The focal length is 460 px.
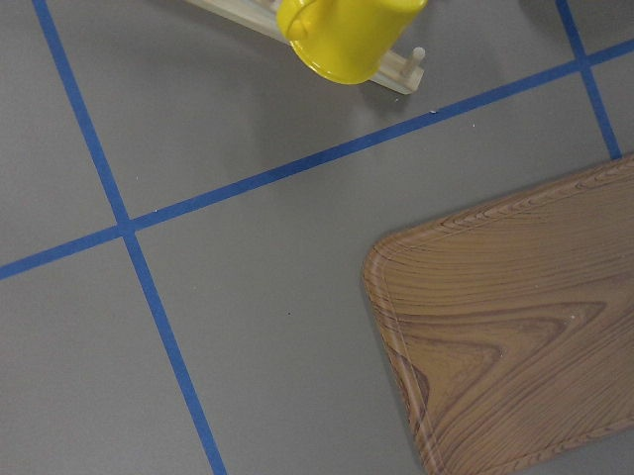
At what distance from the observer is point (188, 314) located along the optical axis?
36.8 cm

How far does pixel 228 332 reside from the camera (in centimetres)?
37.0

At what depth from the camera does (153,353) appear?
0.367 m

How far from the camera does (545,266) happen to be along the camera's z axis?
37.1 cm

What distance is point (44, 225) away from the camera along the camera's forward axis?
0.361 metres

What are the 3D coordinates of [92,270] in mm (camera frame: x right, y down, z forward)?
(-177, 25, 363)

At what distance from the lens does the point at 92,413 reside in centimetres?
36.5

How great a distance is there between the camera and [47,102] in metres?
0.359

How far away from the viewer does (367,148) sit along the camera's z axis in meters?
0.376

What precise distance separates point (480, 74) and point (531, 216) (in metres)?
0.124

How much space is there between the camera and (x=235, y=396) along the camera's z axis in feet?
1.218

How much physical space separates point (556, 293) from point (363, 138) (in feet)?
0.660

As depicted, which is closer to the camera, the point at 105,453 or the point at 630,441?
the point at 105,453

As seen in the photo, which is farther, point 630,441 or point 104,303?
point 630,441

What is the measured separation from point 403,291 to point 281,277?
9.8cm

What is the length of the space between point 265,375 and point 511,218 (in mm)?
235

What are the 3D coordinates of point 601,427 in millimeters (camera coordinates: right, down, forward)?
(235, 156, 377)

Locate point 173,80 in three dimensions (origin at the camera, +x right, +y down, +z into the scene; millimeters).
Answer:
(-114, -126, 365)

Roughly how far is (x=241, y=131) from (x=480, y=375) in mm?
276

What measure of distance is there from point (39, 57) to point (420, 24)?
1.001 ft
